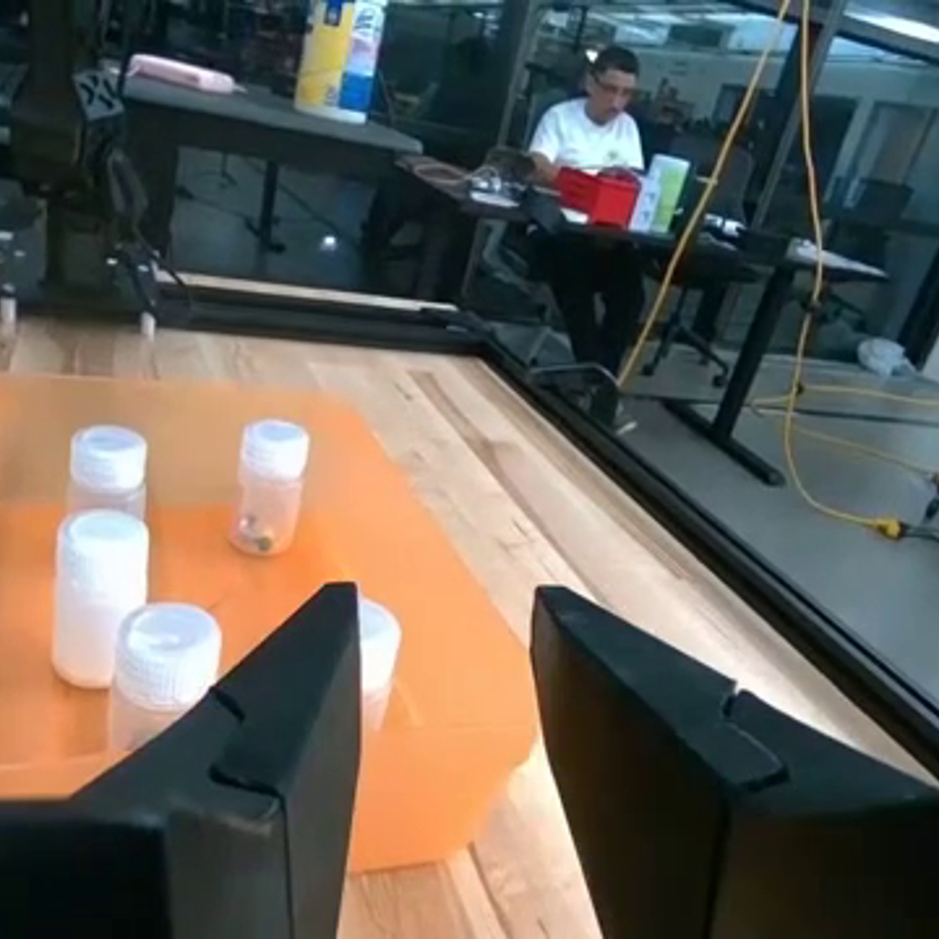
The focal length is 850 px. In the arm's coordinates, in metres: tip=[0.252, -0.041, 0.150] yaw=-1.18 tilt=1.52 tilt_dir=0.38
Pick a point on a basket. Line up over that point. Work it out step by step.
Basket: at (202, 569)
Spot straight below the gripper: below the picture
Offset right in the picture ≈ -0.069 m
Offset up in the picture ≈ 0.261 m
Picture right, in the arm's axes = (cos(yaw), sin(yaw)) = (cos(-1.18), sin(-1.18)) = (0.381, -0.925)
Picture up, in the arm's axes = (-sin(yaw), cos(yaw)) = (0.925, 0.381)
Move = offset right × picture right + offset up × picture up = -0.069 × (0.381, -0.925) + 0.261 × (0.925, 0.381) = (0.215, 0.163) m
New position = tip + move = (0.252, -0.041) + (0.215, 0.163) = (0.467, 0.122) m
Length of the move = √(0.215² + 0.163²) = 0.270 m
Lined up before the move (within 0.02 m)? 0.270 ≥ 0.02, so no
